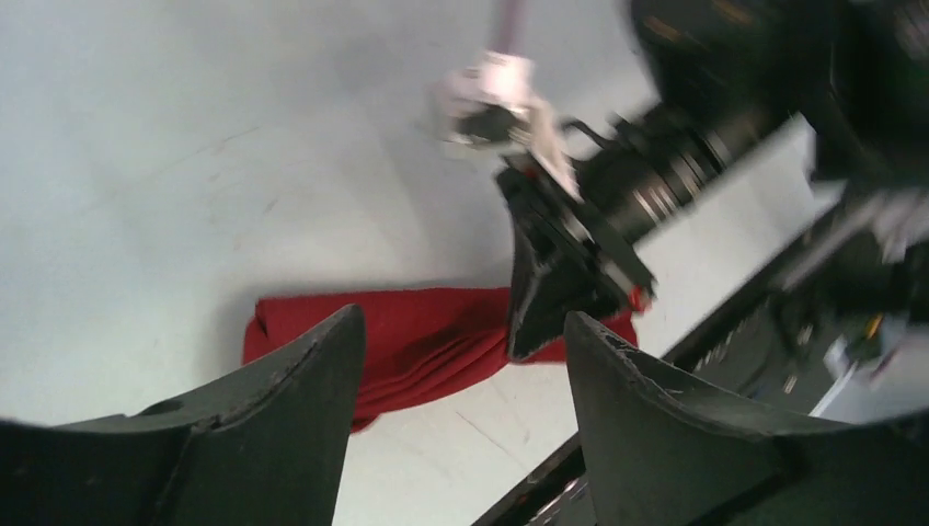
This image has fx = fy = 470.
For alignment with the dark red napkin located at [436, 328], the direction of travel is left.
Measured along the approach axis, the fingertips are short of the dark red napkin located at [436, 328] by 8.8 cm.
